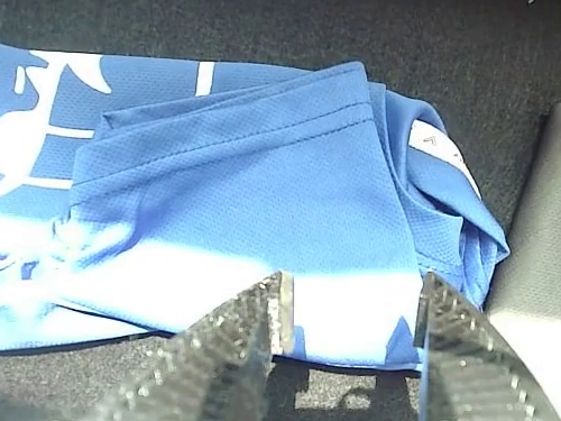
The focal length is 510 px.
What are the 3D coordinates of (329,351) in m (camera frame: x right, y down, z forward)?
(0.017, 0.049, 0.177)

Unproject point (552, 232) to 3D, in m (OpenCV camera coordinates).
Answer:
(0.109, 0.009, 0.200)

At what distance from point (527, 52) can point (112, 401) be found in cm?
20.3

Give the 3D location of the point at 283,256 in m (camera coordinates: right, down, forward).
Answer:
(0.001, 0.016, 0.177)

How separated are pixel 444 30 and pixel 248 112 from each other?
93mm

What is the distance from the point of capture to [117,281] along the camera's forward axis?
0.18m

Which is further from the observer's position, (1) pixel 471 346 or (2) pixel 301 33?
(2) pixel 301 33

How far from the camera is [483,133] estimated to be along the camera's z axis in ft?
0.68

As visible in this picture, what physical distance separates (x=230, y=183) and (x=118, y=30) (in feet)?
0.28

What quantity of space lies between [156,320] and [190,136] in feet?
0.21

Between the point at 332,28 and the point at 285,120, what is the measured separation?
55 mm

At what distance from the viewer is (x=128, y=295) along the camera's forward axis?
0.596ft

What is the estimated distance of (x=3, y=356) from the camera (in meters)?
0.21

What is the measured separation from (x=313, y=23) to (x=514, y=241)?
4.80 inches

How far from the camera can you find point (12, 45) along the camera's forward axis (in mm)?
215

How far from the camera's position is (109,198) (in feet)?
0.60

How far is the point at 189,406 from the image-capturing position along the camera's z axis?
0.09 metres

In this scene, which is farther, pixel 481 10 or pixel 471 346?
pixel 481 10

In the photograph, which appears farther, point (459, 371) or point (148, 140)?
point (148, 140)

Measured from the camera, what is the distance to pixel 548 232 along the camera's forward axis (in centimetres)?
20.0

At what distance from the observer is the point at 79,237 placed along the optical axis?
0.18m
